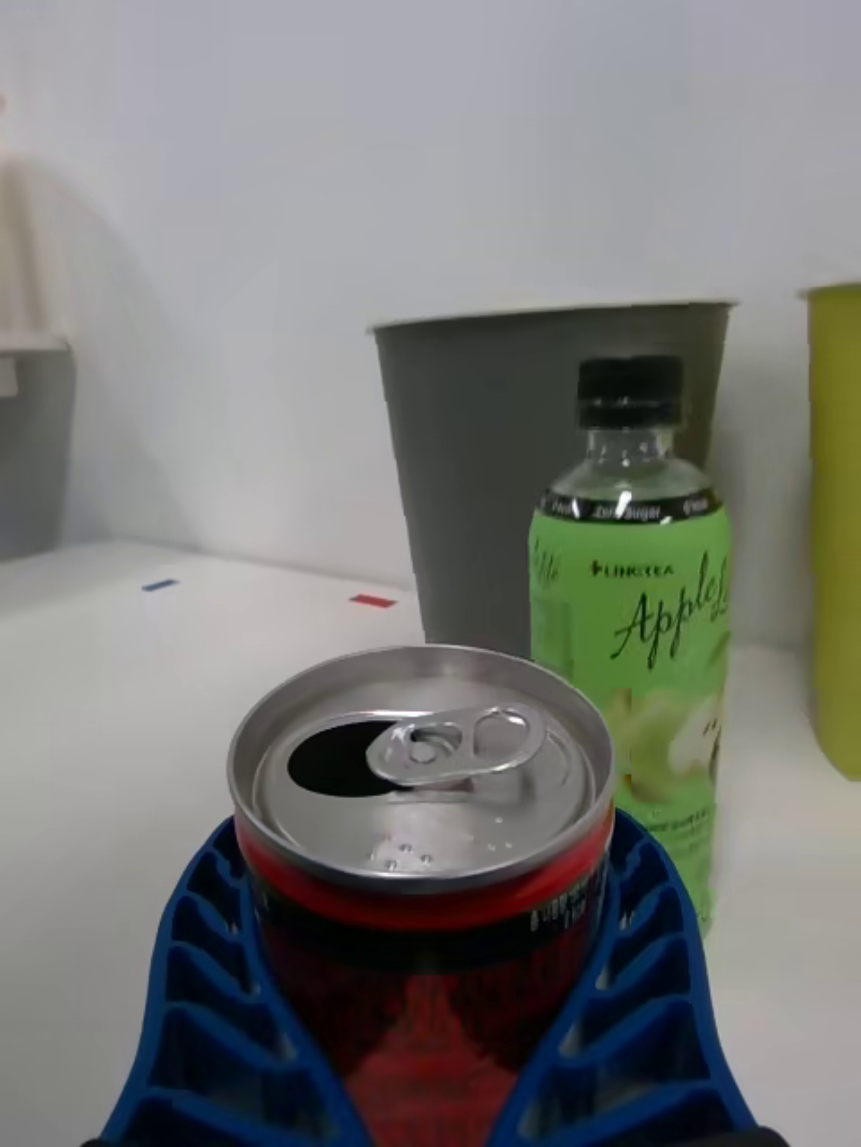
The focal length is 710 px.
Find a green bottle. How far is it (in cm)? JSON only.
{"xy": [630, 662], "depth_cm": 20.8}
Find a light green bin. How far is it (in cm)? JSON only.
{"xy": [833, 538], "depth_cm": 32.2}
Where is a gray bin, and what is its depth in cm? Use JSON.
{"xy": [478, 466], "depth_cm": 35.1}
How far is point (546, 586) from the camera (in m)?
0.217
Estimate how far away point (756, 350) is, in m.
0.440
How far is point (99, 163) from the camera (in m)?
0.757
